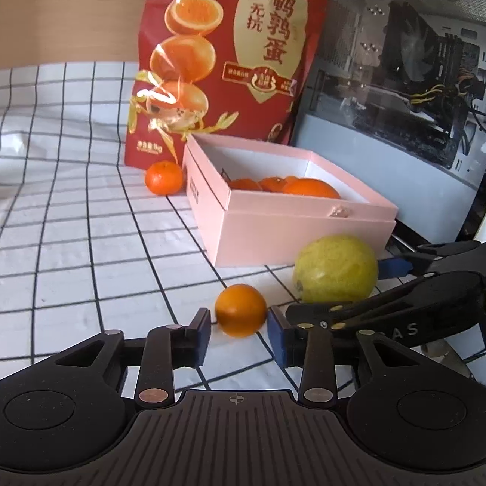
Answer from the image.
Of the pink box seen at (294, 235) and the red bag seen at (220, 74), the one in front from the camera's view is the pink box.
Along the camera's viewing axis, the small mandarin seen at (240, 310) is 0.14 meters out.
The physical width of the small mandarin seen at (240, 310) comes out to 0.03 meters.
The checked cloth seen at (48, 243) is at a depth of 0.21 meters.
